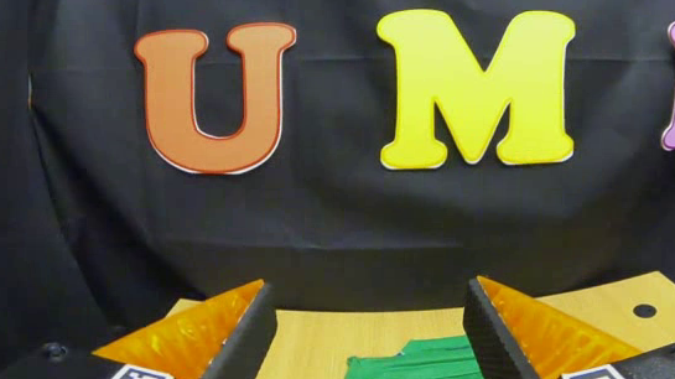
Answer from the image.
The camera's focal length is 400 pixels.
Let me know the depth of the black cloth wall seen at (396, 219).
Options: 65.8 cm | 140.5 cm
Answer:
65.8 cm
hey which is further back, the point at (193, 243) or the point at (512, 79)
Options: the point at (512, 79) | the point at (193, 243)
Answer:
the point at (193, 243)
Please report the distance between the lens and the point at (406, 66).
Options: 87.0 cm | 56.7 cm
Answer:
56.7 cm
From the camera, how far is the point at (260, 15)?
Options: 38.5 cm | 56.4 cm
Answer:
56.4 cm
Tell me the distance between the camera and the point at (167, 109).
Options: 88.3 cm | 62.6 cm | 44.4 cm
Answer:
62.6 cm
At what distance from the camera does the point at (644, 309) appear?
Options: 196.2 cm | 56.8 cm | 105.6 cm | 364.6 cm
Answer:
56.8 cm
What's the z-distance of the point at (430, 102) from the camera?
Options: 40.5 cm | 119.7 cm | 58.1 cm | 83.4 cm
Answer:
58.1 cm
